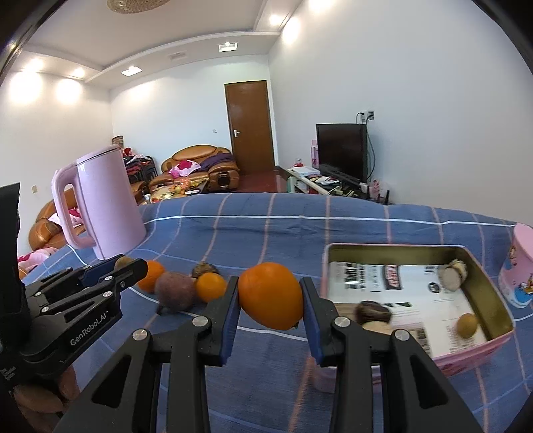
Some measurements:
Which direction, right or left, gets the pink tin box @ x=430, y=256 over to the orange @ x=270, y=296? -> Left.
Pretend the robot grabs the pink tin box @ x=430, y=256 and brings it to the blue checked cloth @ x=263, y=390. Does the gripper carry it left or right in the frame? -> Left.
To get the pink tin box @ x=430, y=256 to the blue checked cloth @ x=263, y=390, which way does it have to go in the frame: down or up? -> Down.
Is the width of the orange @ x=270, y=296 larger than 8 cm? -> No.
Quick one: in the image, is the orange @ x=270, y=296 down or up from the blue checked cloth @ x=263, y=390? -> Up.
With respect to the pink tin box @ x=430, y=256, where is the blue checked cloth @ x=263, y=390 in depth from the camera: farther or closer? -> Closer.
To get to the pink tin box @ x=430, y=256, which way along the depth axis does the orange @ x=270, y=296 move, closer to the camera or farther from it? -> Farther.
